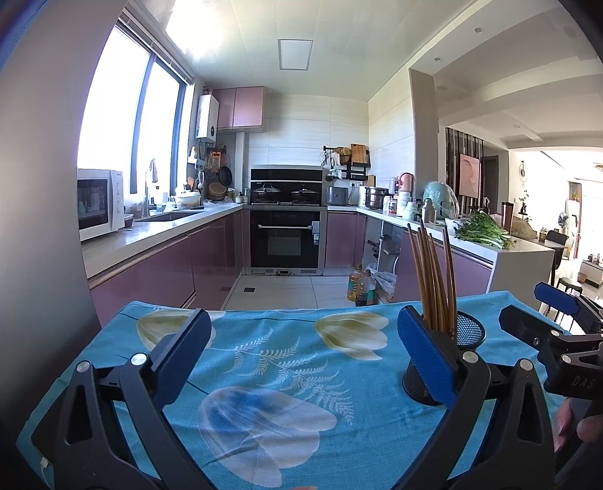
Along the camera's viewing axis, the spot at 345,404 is 8.8 inches out.
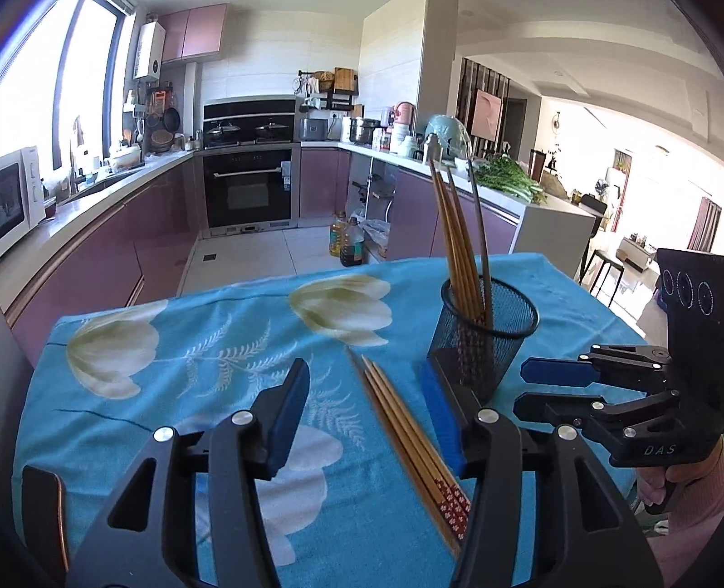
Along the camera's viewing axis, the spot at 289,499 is 6.0 inches out.
